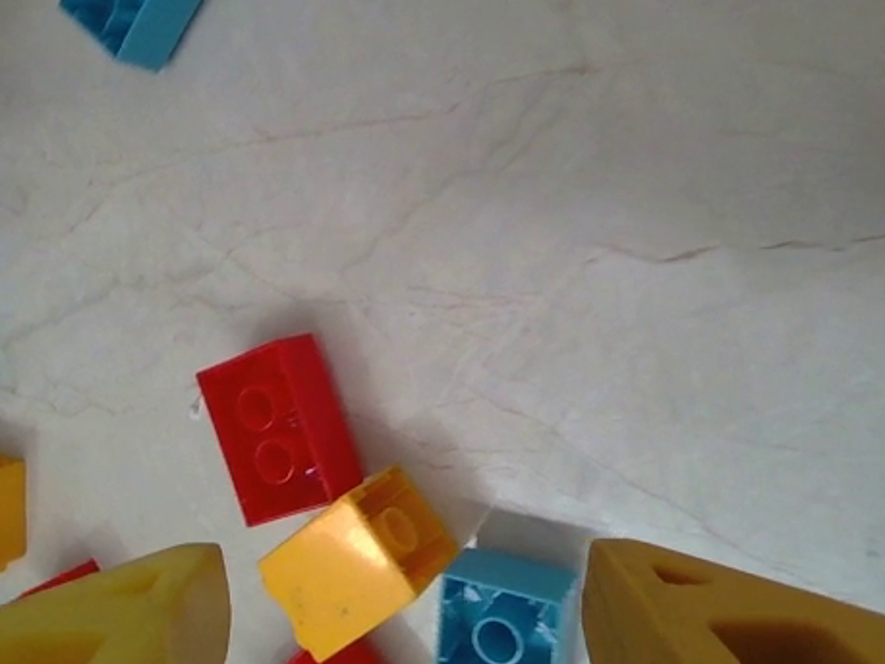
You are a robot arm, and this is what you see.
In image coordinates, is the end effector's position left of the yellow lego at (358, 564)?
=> Nope
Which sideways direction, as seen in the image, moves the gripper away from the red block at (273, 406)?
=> Right
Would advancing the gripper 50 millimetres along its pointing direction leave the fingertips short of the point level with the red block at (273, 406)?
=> Yep
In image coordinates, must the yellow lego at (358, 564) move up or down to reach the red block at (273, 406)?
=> Up
